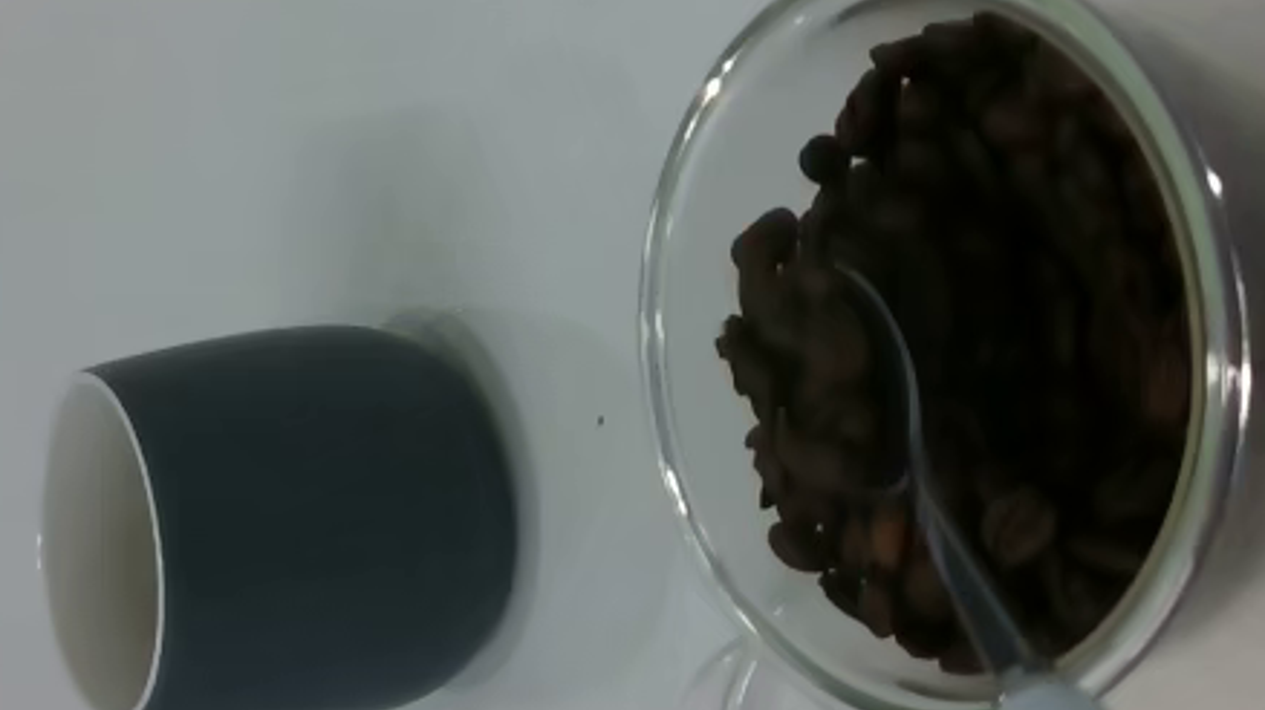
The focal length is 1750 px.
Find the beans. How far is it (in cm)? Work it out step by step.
Location: (986, 333)
Opposite edges: (875, 51), (1045, 654)
Span in pixels = sqrt((1045 - 875)**2 + (654 - 51)**2) = 627 px
Actual span ~ 7.4 cm
Depth = focal length * actual span / span in pixels = 1750 * 7.4 / 627 = 20.7 cm
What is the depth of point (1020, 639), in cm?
19.7
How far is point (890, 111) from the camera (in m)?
0.216
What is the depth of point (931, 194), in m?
0.210
